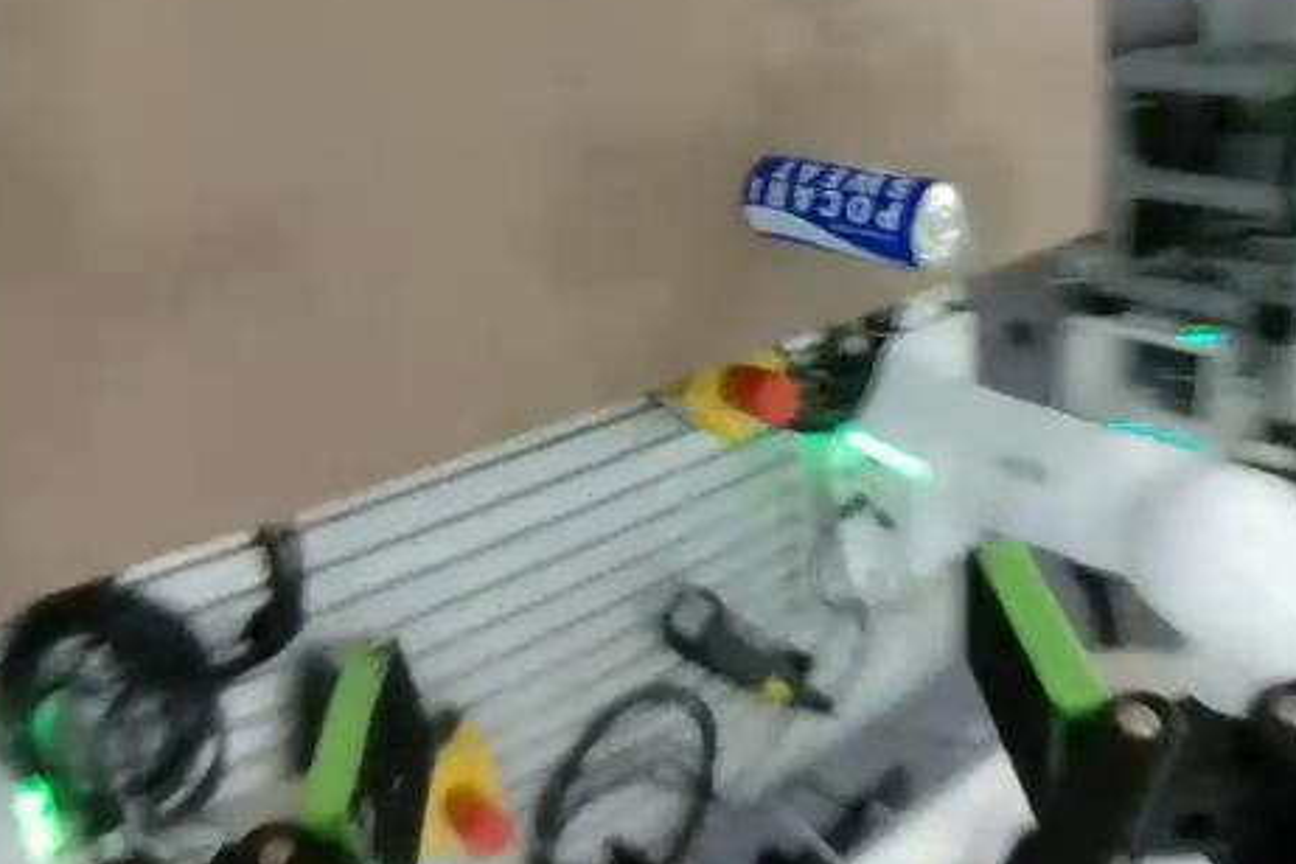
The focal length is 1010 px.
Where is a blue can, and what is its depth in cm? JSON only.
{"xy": [882, 217], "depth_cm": 55.8}
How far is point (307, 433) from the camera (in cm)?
47.7
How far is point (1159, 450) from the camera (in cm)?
76.2
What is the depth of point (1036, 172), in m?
0.829
